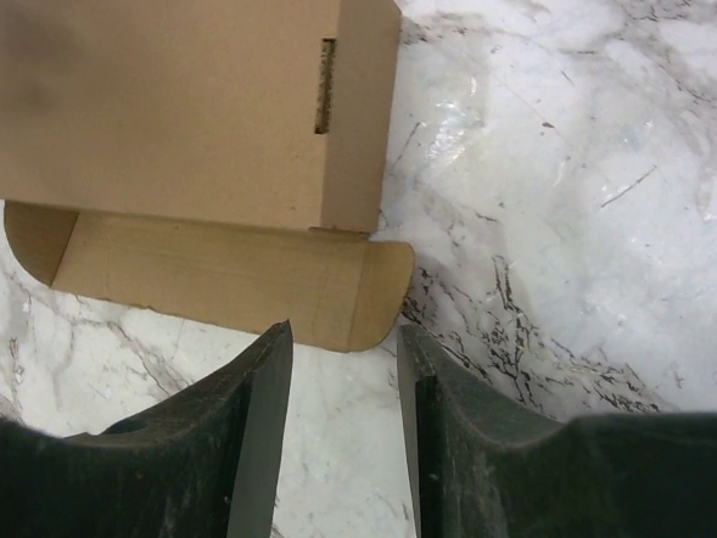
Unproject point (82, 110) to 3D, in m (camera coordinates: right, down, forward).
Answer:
(-0.113, -0.065, 0.197)

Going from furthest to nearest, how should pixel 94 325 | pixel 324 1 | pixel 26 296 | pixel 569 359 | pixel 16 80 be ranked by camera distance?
pixel 26 296
pixel 94 325
pixel 16 80
pixel 569 359
pixel 324 1

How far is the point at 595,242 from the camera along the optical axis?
0.169m

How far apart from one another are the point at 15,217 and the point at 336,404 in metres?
0.183

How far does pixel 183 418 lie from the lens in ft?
0.253

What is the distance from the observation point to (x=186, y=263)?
235 mm

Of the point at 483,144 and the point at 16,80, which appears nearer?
the point at 483,144

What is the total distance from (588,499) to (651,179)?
16.0cm

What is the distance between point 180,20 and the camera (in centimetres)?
17.4

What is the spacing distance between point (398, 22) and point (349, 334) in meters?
0.128

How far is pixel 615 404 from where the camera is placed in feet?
0.553

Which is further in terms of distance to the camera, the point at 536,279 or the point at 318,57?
the point at 536,279

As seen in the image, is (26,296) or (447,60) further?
(26,296)

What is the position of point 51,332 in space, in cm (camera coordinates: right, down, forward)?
(-18.4, 3.8, 28.8)

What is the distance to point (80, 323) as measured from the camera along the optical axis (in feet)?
0.909

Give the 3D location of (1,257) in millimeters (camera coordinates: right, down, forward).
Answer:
(-226, -7, 304)

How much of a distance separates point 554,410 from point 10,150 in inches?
10.06

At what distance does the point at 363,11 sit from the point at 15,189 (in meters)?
0.172

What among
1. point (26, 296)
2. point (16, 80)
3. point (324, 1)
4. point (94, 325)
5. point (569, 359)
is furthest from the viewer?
point (26, 296)

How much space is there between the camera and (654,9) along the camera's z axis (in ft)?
0.525

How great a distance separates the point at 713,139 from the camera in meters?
0.154

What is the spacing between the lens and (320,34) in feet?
0.500

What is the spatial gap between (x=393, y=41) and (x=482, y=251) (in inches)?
3.56
